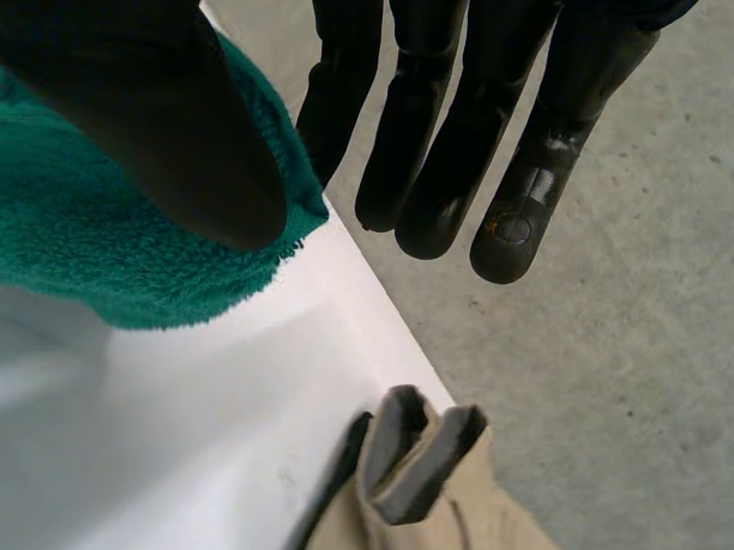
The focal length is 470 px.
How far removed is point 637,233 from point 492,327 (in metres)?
0.224

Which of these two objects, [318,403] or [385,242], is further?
[385,242]

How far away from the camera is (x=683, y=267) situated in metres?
0.589

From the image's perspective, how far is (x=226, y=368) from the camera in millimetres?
377

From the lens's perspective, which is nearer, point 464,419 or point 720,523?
point 464,419

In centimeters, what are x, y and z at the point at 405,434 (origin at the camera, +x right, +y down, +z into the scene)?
(3.3, 13.6, 40.4)

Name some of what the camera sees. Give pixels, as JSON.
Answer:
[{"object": "towel", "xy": [121, 237]}]

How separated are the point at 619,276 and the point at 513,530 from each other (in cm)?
37.1

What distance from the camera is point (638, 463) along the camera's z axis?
25.61 inches

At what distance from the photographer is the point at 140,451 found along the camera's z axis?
28.6cm

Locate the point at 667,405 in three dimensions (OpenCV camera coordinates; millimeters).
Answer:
(393, 171, 624)

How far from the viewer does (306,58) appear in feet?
2.338

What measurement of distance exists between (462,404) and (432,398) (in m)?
0.083

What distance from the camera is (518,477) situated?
716 millimetres

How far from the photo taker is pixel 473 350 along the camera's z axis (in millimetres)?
704

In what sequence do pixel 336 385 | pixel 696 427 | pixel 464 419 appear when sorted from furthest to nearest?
pixel 696 427, pixel 336 385, pixel 464 419

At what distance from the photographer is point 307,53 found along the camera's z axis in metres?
0.710

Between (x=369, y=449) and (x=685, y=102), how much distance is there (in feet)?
1.767
